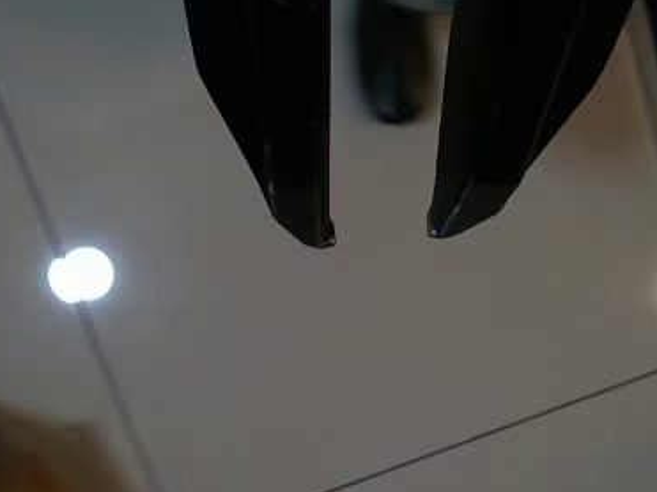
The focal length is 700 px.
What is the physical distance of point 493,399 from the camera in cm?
62.3

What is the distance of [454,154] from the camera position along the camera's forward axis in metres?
0.093

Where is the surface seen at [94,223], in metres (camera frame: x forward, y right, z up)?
(0.586, -0.195, 0.018)

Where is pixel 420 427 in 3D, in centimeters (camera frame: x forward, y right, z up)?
(62.1, 8.2, -16.3)

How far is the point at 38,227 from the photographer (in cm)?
58.2

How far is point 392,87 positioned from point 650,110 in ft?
0.735

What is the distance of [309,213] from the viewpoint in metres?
0.093

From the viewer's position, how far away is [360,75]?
1.865 feet

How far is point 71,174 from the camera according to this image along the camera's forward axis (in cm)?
58.1

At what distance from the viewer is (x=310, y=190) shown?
8.9cm

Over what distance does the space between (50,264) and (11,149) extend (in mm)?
98

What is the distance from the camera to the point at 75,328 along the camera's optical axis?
0.590 m

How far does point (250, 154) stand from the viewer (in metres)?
0.085

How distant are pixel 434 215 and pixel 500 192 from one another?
1.6 centimetres

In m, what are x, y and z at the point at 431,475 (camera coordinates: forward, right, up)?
(0.626, 0.093, -0.209)
